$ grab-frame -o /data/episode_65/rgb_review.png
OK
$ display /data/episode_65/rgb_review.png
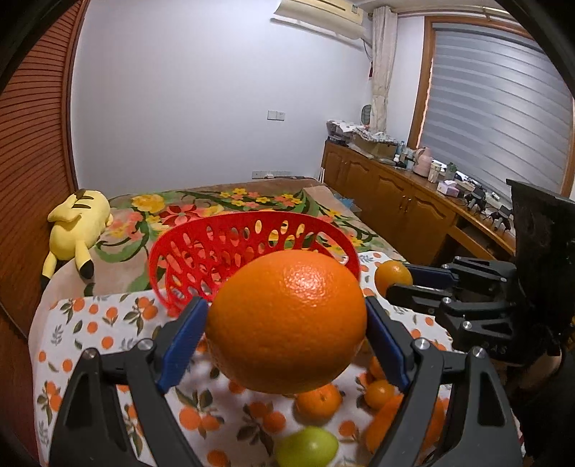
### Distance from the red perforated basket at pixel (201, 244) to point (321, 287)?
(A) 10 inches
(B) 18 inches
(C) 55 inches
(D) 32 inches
A

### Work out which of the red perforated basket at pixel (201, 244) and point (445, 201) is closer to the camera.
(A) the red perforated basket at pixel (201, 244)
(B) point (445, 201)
A

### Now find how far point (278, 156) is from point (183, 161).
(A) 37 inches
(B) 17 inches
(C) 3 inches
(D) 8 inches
A

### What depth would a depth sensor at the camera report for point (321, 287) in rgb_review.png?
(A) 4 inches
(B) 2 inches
A

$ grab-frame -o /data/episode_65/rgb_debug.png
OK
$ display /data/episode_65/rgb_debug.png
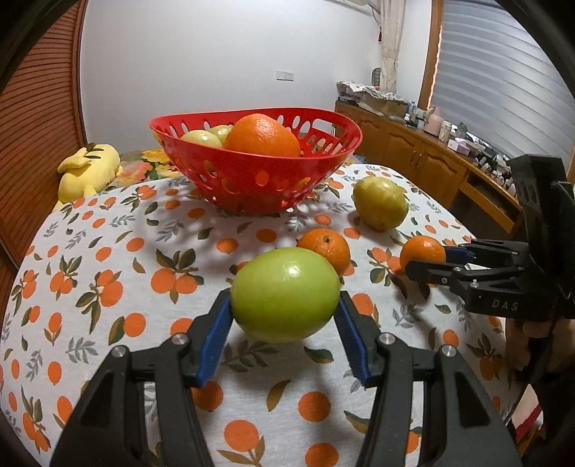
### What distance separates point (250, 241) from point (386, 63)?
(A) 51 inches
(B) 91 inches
B

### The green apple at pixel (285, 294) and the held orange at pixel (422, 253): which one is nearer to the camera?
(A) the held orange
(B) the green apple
B

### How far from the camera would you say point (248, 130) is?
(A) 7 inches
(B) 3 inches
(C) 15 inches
A

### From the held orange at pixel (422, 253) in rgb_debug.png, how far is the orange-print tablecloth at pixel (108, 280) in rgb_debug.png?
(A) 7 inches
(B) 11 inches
B

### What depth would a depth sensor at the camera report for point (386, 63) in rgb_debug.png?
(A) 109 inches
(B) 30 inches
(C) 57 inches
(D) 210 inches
C

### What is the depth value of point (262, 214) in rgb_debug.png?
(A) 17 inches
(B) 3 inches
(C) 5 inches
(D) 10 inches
D

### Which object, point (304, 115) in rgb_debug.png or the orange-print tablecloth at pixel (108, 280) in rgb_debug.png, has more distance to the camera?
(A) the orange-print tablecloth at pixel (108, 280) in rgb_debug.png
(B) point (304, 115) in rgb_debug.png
B

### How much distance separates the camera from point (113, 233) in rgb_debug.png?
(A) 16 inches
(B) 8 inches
B

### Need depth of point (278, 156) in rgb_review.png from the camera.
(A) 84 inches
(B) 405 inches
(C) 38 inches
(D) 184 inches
A

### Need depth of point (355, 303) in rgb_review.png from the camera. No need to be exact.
4 inches

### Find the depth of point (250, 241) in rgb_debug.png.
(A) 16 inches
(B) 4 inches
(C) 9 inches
C

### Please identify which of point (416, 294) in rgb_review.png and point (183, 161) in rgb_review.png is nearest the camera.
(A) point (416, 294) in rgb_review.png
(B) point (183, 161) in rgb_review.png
A

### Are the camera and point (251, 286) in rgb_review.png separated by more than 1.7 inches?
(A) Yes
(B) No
A

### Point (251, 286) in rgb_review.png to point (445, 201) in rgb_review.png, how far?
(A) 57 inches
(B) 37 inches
A

